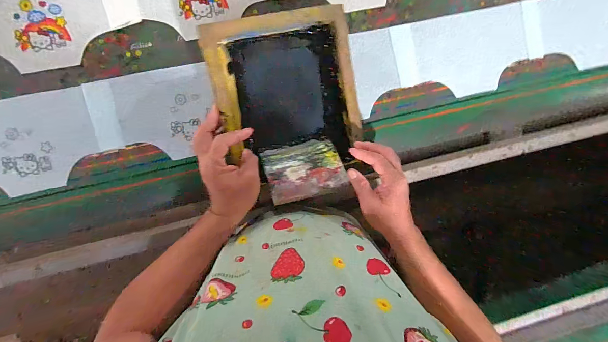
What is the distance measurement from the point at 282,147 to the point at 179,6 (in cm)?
29.1

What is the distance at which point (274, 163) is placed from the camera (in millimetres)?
482

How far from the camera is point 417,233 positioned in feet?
1.46

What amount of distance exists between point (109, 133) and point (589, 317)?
110.4cm

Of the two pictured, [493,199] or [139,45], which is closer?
[139,45]

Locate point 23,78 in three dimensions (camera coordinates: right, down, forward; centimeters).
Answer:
(-45.1, -15.0, 46.0)

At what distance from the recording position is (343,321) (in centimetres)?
29.6

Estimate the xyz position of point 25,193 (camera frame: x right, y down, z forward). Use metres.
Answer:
(-0.455, 0.037, 0.467)

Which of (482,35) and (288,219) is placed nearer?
(288,219)

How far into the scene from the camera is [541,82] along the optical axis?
0.58 m

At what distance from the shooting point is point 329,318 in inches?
11.77

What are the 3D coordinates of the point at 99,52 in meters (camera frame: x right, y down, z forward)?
(-0.336, -0.195, 0.470)

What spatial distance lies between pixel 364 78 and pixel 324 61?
95 mm

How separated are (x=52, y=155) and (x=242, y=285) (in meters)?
0.40

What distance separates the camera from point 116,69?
0.48m

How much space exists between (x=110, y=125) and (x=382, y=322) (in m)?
0.51

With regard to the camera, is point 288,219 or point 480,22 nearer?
point 288,219

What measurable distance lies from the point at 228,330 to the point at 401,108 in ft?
1.51

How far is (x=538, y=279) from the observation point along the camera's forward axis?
0.70 m

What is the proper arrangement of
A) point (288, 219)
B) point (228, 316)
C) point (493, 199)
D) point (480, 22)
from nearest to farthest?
point (228, 316) < point (288, 219) < point (480, 22) < point (493, 199)

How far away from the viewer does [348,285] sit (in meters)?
0.34

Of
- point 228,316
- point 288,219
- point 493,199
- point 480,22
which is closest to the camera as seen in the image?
point 228,316

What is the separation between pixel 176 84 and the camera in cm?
48.3
